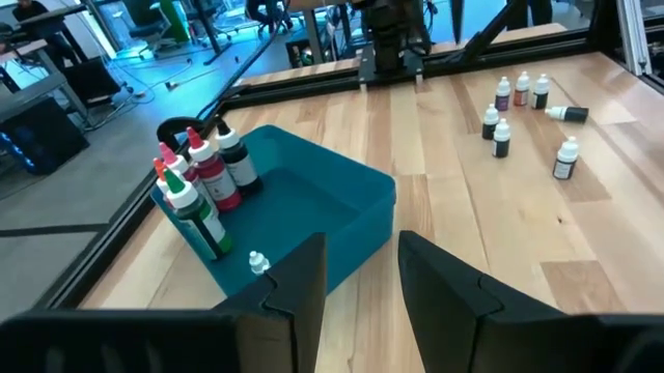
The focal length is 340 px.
If the box drawn around the white-capped bottle at <501, 134> is expanded until it covers the red-bodied bottle at <211, 167> too, which vertical edge of the box stays where it was, the right or left one?
right
Which way would a fan aimed from the red-bodied bottle at <211, 167> at the white-capped bottle at <501, 134> push the air, left or right as seen by the camera?
right
